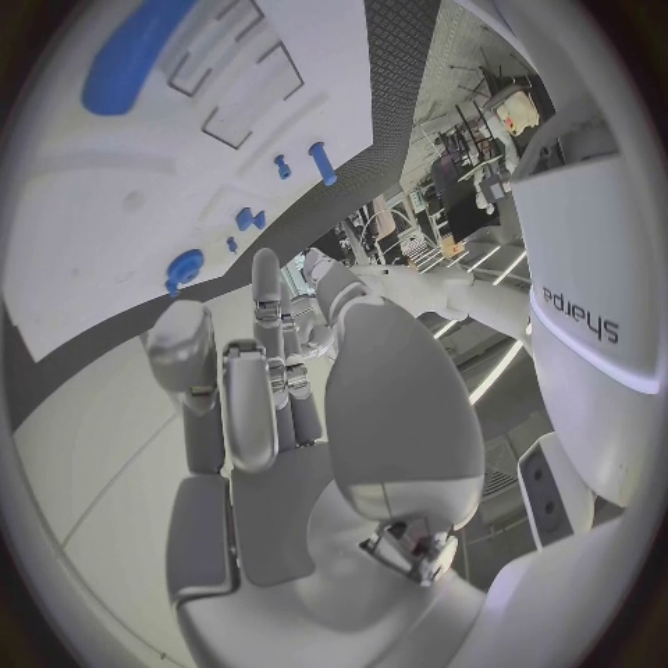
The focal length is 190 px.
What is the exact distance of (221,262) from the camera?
32.3 centimetres

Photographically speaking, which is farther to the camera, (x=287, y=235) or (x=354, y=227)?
(x=354, y=227)

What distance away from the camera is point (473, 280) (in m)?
0.394

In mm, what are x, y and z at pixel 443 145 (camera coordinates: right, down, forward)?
(1586, -2073, 1769)

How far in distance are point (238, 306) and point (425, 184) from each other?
3708 mm

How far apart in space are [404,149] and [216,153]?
0.400 m

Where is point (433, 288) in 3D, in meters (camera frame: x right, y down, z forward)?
(0.245, -0.082, 0.389)

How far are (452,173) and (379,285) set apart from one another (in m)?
2.585

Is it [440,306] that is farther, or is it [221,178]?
[440,306]

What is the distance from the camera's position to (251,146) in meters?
0.135

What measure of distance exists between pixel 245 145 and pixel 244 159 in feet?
0.055

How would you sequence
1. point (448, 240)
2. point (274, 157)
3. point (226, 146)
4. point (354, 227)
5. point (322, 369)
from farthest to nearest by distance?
point (448, 240), point (322, 369), point (354, 227), point (274, 157), point (226, 146)

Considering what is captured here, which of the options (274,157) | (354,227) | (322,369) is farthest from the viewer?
(322,369)

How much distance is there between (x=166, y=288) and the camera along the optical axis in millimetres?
237

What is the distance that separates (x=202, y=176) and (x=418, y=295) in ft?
1.317

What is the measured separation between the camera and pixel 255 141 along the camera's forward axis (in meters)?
0.132

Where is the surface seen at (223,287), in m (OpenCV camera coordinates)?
(-0.298, -0.103, 0.474)

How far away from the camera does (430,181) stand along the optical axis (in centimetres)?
275.8

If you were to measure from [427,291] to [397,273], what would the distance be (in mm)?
88

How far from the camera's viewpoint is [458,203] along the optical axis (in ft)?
7.826

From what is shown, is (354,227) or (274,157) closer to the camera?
(274,157)

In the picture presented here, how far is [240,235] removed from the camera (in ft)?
0.929

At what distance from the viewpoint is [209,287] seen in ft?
1.313
